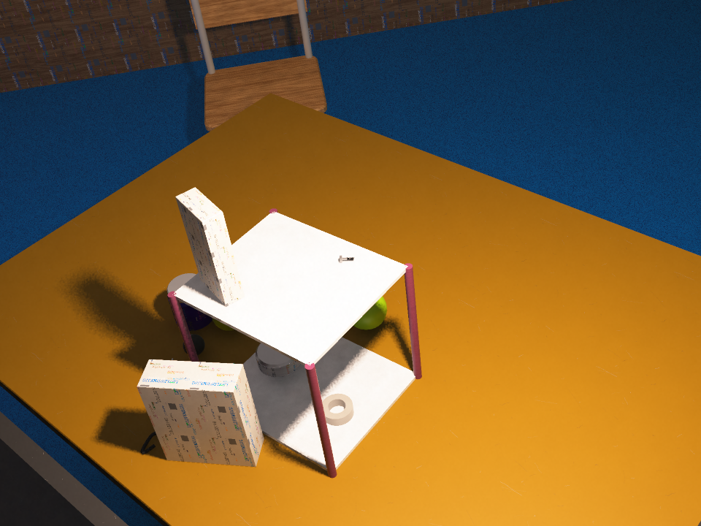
Prompt: Estimate the camera's range to the box at pixel (210, 245). Measure in m.
Response: 1.32 m

Prompt: Estimate the camera's range to point (202, 327). Measure in m.
Response: 1.76 m

Prompt: Estimate the camera's range to point (664, 490). Measure in m.
Response: 1.37 m

Prompt: Estimate the camera's range to point (698, 139). Measure in m.
Response: 3.44 m

Prompt: Estimate the camera's range to point (374, 353). Measure in m.
Response: 1.65 m

Prompt: Estimate the camera's range to point (691, 131). Measure in m.
Response: 3.49 m

Prompt: From this vantage point, how far off is point (41, 293) in m?
Response: 1.90 m

Prompt: Range to point (297, 371) in m?
Response: 1.64 m

